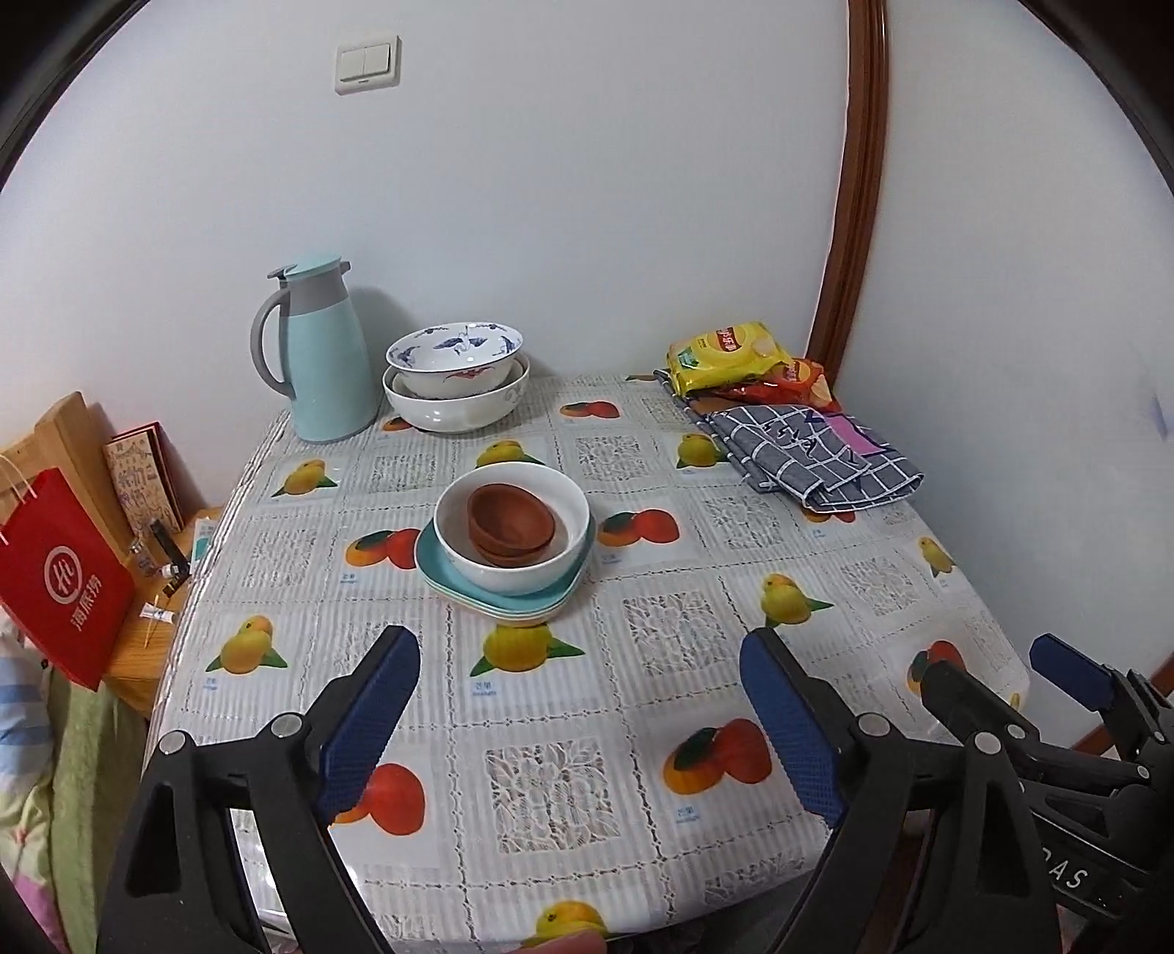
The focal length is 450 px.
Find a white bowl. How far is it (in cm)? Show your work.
Pixel: (548, 485)
Edge pixels: (439, 540), (589, 515)
Size in pixels = √((589 − 439)² + (540 − 515)²) = 152 px
Physical size ≈ 12.0 cm
Depth = focal length × physical size ÷ size in pixels = 450 × 12.0 ÷ 152 = 35.5 cm
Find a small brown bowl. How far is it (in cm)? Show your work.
Pixel: (511, 521)
Edge pixels: (468, 520), (554, 520)
Size in pixels = 554 − 468 = 86 px
Physical size ≈ 7.0 cm
Depth = focal length × physical size ÷ size in pixels = 450 × 7.0 ÷ 86 = 36.6 cm
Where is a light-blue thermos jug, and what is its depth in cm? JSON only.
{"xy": [332, 389], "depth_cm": 50.3}
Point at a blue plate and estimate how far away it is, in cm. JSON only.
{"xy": [434, 564], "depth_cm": 35.5}
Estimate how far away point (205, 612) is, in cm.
32.0
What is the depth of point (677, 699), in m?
0.312
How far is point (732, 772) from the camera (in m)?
0.268
